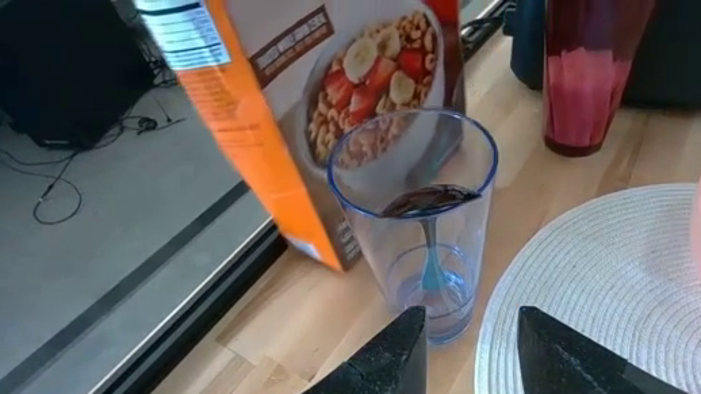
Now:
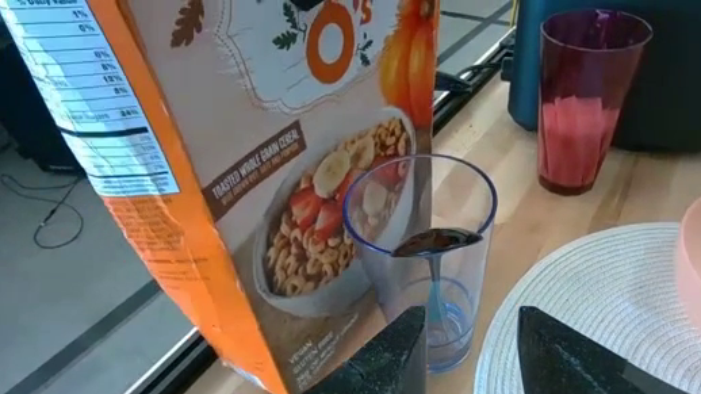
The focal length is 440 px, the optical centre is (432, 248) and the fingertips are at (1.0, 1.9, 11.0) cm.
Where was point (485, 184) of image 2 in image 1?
[487, 142]
